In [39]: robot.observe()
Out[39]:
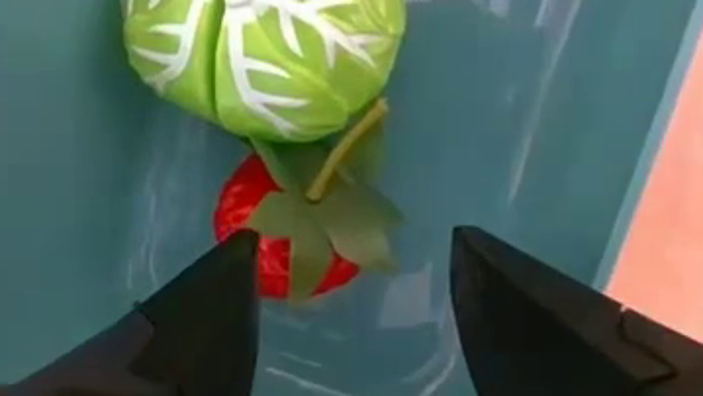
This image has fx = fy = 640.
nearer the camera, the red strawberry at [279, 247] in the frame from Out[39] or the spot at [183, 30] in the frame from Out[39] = the spot at [183, 30] in the frame from Out[39]
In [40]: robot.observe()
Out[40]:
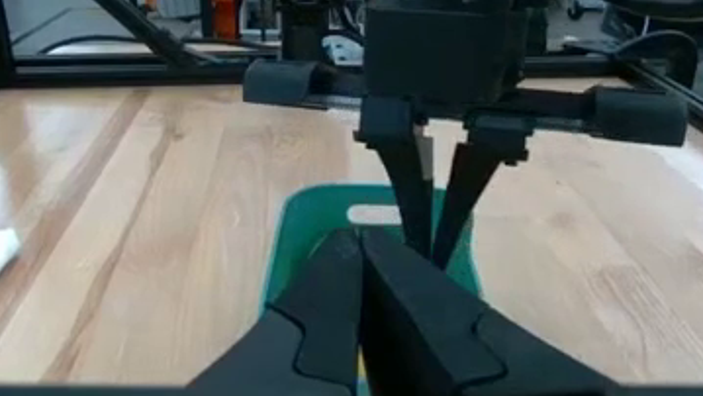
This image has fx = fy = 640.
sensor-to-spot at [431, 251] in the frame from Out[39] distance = 0.15 m
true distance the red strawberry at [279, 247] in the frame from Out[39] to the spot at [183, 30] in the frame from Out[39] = 0.04 m
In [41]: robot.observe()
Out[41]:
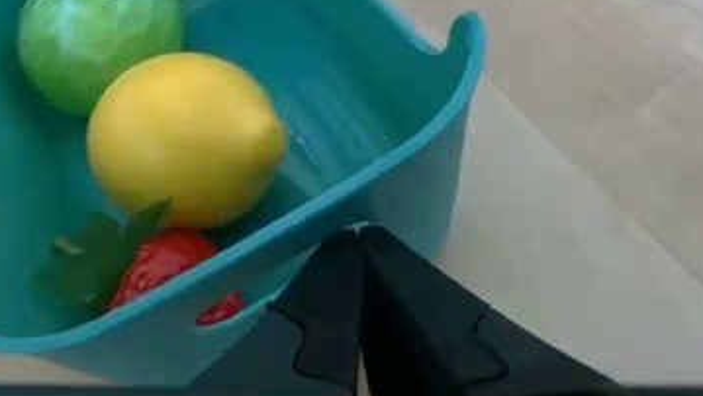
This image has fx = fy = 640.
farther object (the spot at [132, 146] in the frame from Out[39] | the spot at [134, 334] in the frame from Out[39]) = the spot at [132, 146] in the frame from Out[39]
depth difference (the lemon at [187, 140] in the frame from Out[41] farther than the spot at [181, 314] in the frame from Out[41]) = 0.04 m
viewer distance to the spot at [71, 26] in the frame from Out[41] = 0.16 m
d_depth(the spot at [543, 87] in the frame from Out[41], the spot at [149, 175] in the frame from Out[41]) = 0.04 m
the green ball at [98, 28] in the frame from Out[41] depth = 0.16 m
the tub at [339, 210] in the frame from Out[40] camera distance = 0.37 m
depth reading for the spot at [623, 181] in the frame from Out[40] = 0.51 m
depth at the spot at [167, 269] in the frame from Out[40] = 0.39 m
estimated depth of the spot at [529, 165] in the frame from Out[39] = 0.14 m
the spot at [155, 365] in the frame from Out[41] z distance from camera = 0.11 m
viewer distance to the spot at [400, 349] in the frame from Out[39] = 0.15 m
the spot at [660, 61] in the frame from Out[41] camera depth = 0.18 m
